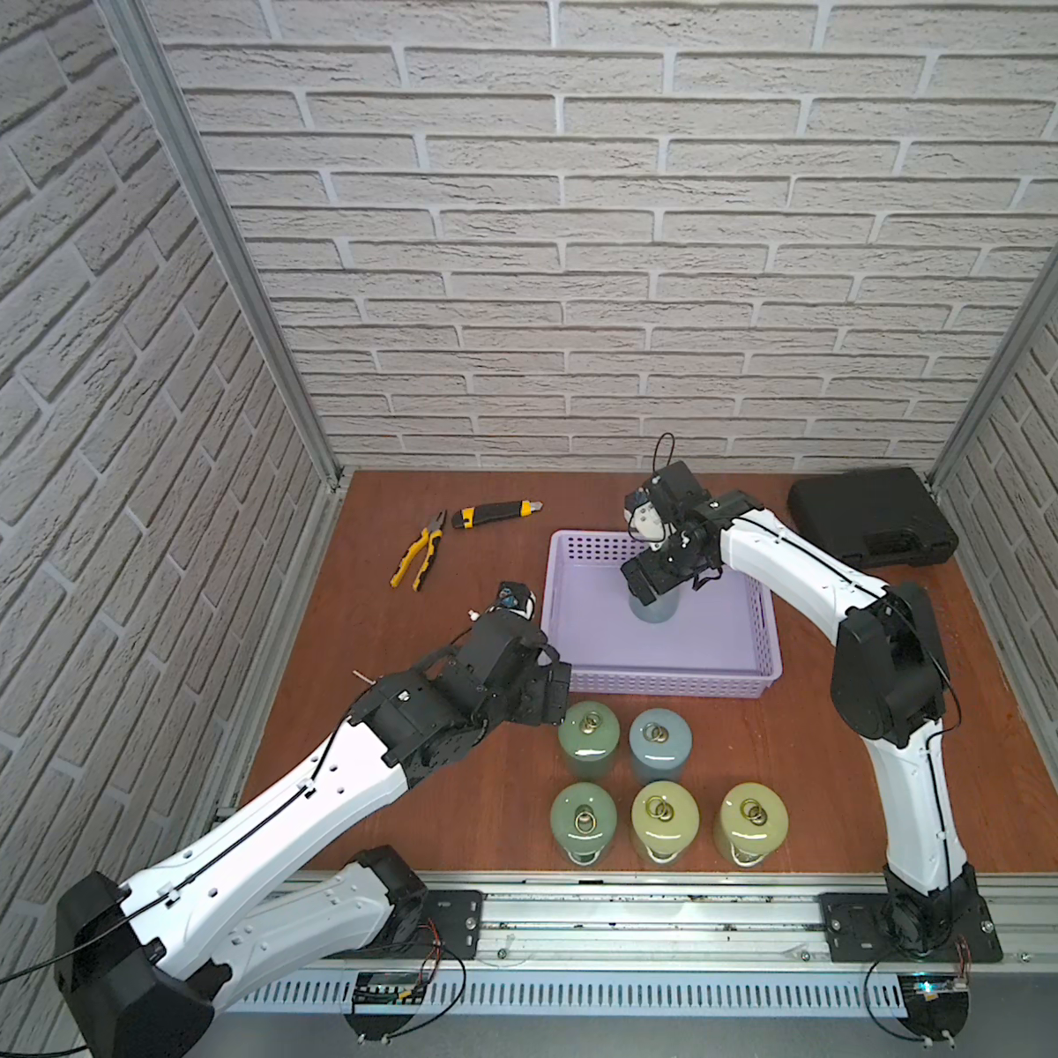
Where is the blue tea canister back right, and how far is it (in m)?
(659, 739), 0.809 m
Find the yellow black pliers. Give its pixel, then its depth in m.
(428, 539), 1.106 m
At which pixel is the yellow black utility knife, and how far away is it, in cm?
(462, 518), 113.9 cm
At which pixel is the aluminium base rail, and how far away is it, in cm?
(584, 945), 74.7 cm
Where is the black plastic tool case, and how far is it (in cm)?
(885, 517), 110.0 cm
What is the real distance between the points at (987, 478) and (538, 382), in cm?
80.9
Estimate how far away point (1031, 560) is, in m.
1.006
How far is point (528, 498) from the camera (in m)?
1.180
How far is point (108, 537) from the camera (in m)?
0.701
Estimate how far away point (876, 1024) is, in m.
0.701
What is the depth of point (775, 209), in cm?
88.1
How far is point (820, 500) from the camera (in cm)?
113.2
